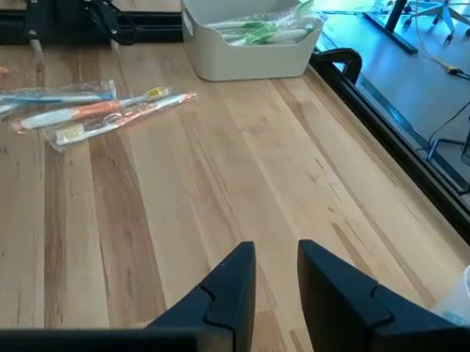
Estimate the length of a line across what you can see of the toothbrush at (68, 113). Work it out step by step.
Actual size ≈ 18.7 cm
Endpoints: (13, 126), (168, 92)
Size in pixels = sqrt((168 - 13)^2 + (126 - 92)^2) = 159 px
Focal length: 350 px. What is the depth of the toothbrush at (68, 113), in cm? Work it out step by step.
Depth = focal length * actual size / size in pixels = 350 * 18.7 / 159 = 41.2 cm
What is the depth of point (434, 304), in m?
0.32
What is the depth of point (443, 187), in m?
0.41
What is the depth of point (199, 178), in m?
0.38
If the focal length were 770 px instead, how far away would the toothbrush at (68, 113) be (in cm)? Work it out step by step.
Depth = focal length * actual size / size in pixels = 770 * 18.7 / 159 = 90.6 cm
